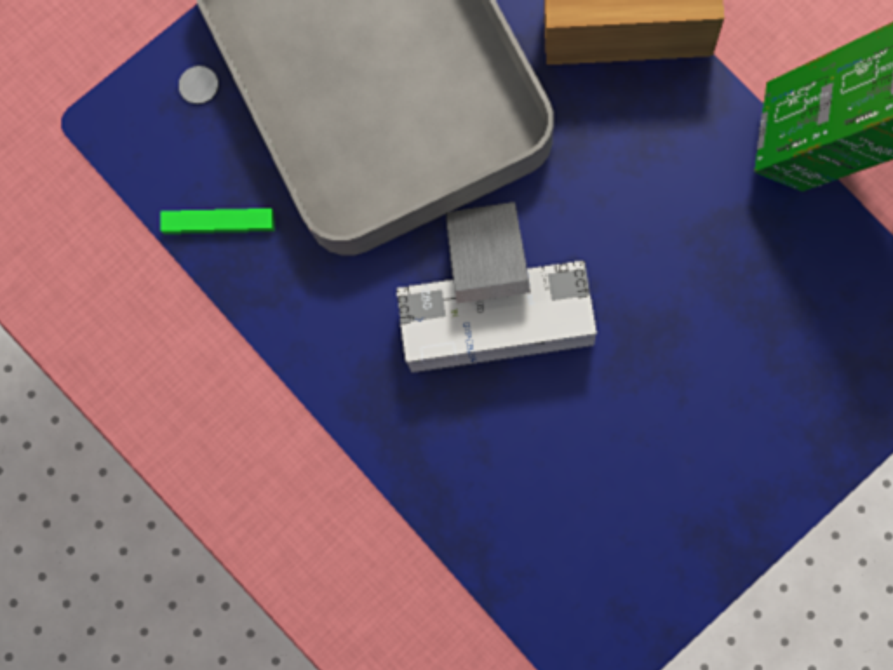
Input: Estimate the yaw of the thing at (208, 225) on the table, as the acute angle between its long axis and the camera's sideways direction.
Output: about 1 degree
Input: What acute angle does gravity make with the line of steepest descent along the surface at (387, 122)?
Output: about 90 degrees
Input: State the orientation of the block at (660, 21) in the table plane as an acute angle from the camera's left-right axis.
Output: about 2 degrees
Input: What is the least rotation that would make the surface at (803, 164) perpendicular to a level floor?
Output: about 0 degrees
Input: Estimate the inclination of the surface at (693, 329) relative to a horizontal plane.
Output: about 0 degrees
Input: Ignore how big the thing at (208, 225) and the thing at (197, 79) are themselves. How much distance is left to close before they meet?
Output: about 71 mm
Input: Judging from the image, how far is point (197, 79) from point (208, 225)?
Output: about 97 mm
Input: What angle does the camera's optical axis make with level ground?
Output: about 76 degrees
